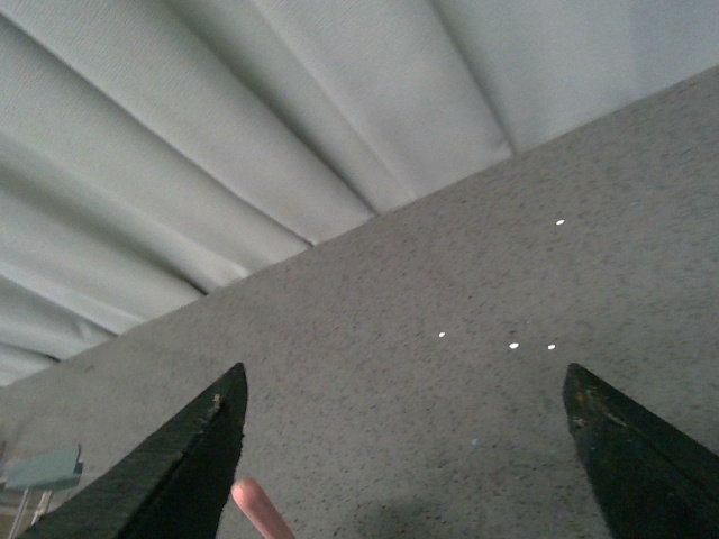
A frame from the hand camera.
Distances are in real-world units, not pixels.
Pixel 436,471 and pixel 346,517 are 7.8 cm apart.
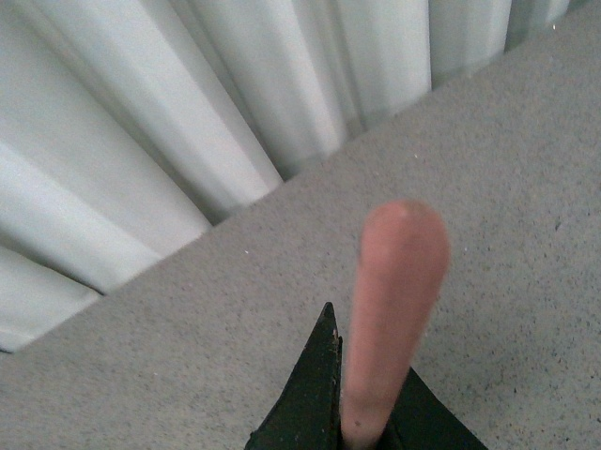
Pixel 476,252 and pixel 238,259 are 25.3 cm apart.
